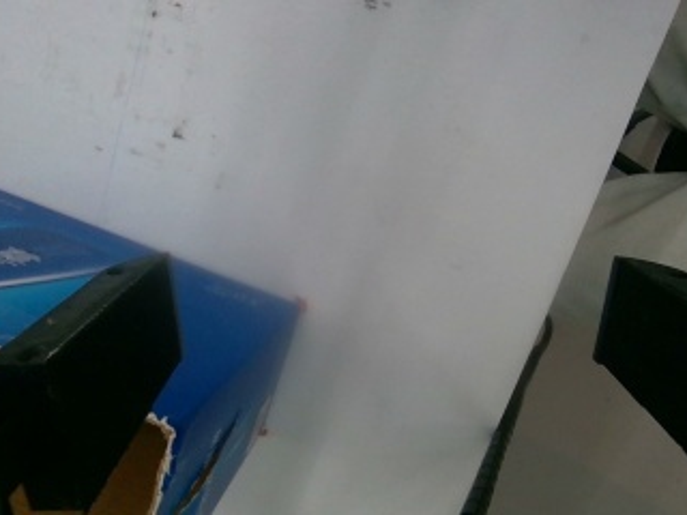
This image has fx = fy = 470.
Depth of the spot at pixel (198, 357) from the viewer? 20.2 centimeters
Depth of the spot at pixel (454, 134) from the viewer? 27.8 centimeters
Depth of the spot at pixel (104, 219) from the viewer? 31.6 centimeters
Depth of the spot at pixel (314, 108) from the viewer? 28.7 centimeters
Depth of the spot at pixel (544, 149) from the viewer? 27.2 centimeters
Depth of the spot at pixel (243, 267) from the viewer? 30.7 centimeters
